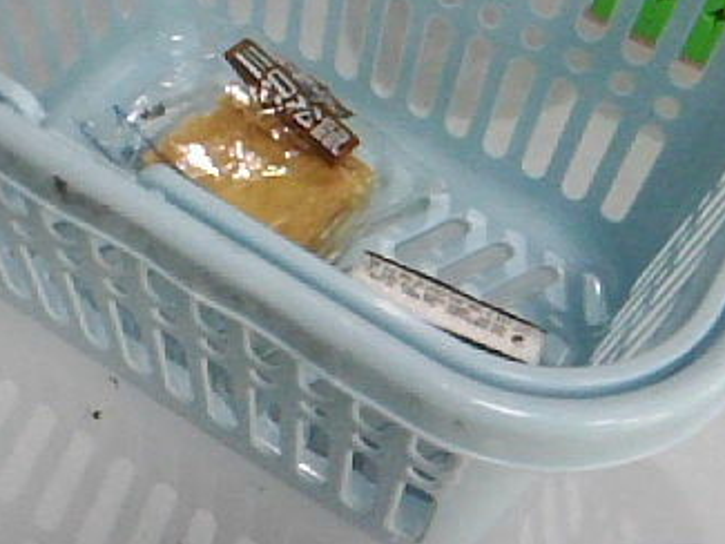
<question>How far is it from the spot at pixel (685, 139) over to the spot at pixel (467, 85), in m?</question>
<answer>My estimate is 0.094m.</answer>
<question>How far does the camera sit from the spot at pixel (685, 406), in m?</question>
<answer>Approximately 0.240m.</answer>
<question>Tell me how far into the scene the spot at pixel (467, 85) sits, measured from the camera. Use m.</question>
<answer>Its depth is about 0.462m.</answer>
